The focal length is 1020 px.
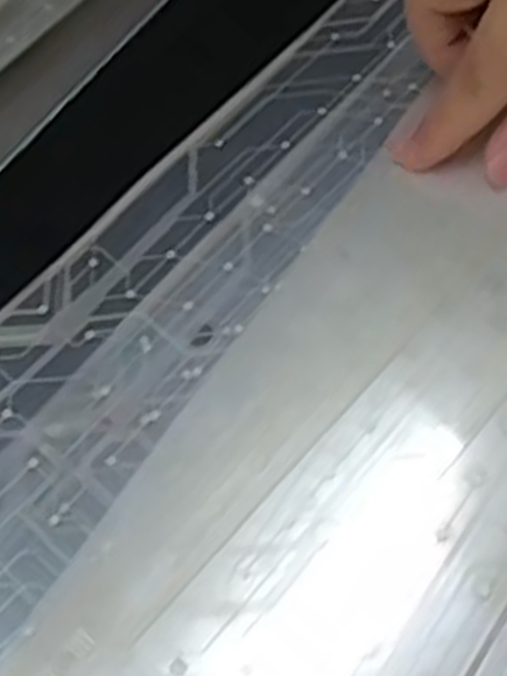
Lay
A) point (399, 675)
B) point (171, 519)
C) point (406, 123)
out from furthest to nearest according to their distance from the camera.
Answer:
point (406, 123)
point (171, 519)
point (399, 675)

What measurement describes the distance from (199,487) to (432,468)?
0.069 m

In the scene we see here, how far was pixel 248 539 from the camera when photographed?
297 mm

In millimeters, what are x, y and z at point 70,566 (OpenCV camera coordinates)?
(-53, 66, 305)

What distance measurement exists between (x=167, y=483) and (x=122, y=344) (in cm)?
5.0

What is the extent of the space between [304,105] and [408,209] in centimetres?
5.9

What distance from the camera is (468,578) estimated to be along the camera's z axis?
280 millimetres

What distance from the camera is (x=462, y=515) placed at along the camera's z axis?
0.938ft

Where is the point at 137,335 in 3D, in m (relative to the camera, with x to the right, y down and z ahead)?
(-0.037, -0.001, 0.332)

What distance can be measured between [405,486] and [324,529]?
2.6 cm

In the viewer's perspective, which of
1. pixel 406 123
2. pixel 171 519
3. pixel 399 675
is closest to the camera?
pixel 399 675

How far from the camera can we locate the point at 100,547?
0.306 meters

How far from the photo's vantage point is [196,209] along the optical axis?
34.6 centimetres

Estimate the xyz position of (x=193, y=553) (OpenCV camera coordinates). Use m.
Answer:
(-0.017, 0.062, 0.299)

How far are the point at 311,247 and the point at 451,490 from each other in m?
0.093

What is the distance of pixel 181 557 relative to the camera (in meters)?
0.299

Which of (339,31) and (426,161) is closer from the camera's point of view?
(426,161)

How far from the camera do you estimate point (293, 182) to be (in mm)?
344

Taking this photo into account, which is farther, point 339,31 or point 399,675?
point 339,31

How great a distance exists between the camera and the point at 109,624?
295mm

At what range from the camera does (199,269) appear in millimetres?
338

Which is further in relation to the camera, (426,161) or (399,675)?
(426,161)

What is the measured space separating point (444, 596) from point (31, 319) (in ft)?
0.526
